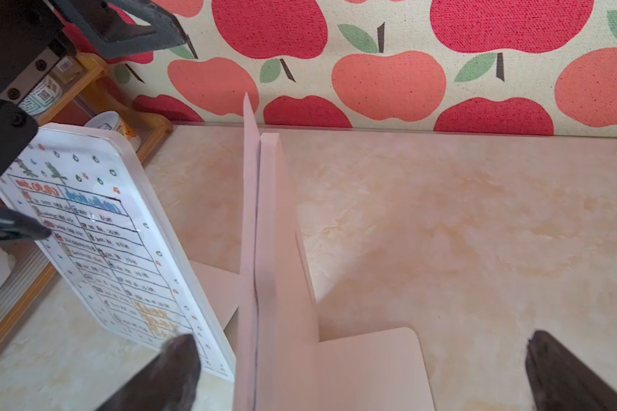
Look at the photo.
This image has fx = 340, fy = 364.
How far left or right of the fingertips is the white stand at (368,376) (millimetres)? My estimate is 8 millimetres to the right.
Robot, how far forward along the gripper's pointing direction is the white stand at (368,376) from your fingertips (millimetres)? That'd be 172 millimetres.
Report the white stand at (368,376)'s offset above or below the gripper's aim line in the gripper frame. In millimetres, please. 277 millimetres down relative to the gripper axis.
